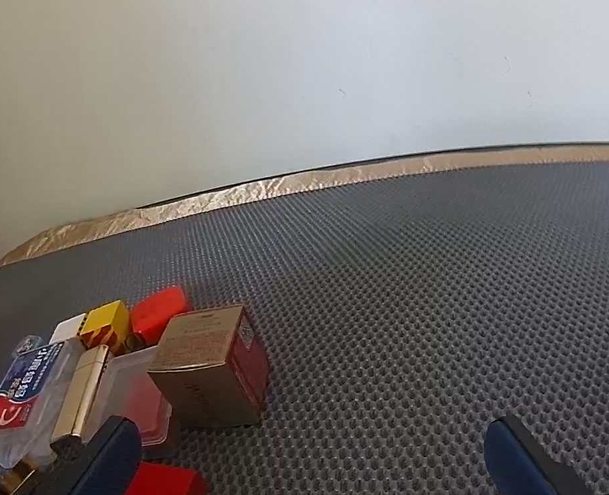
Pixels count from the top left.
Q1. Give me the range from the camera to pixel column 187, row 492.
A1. 15.7 cm

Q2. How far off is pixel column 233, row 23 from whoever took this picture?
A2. 44.4 cm

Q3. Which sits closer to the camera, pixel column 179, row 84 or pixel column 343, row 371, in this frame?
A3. Pixel column 343, row 371

